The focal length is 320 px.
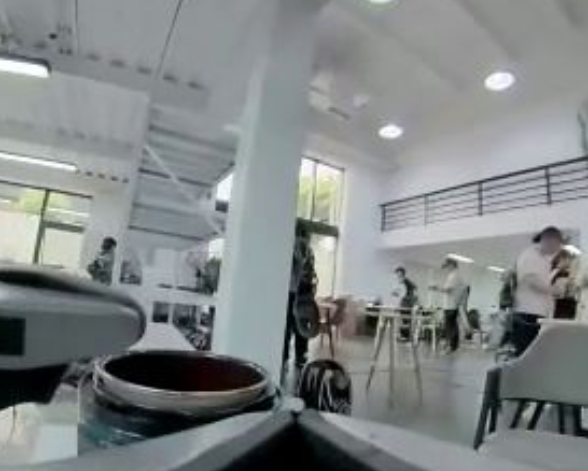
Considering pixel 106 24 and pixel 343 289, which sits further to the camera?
pixel 343 289

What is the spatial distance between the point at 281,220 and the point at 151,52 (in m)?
2.077

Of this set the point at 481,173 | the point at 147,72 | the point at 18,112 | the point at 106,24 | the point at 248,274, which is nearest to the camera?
the point at 248,274

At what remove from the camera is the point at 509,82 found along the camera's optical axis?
16.105 ft

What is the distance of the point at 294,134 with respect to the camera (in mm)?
1445

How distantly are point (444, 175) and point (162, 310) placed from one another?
6453 millimetres

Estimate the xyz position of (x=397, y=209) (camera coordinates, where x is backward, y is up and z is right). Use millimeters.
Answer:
(-7720, 648, 2515)

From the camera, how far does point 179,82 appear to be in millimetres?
2776

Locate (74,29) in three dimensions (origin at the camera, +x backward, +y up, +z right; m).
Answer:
(-2.033, 1.625, -1.693)

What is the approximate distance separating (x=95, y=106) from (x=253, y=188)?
3.075 meters

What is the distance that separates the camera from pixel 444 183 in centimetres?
679.5

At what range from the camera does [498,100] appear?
19.352 ft

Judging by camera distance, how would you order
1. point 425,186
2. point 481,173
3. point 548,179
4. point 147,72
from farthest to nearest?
point 425,186 → point 481,173 → point 548,179 → point 147,72

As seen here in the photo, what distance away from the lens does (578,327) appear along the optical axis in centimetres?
84.1

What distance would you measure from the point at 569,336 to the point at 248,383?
107.2 cm

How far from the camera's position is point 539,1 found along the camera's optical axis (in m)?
3.823

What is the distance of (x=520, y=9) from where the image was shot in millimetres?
4102

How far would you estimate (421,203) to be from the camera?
7.194 meters

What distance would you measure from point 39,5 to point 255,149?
7.075 ft

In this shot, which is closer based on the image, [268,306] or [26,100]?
[268,306]

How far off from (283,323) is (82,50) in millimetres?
2766

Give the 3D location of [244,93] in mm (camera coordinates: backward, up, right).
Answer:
(-2515, 1148, -398)

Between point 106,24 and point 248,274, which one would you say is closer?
point 248,274
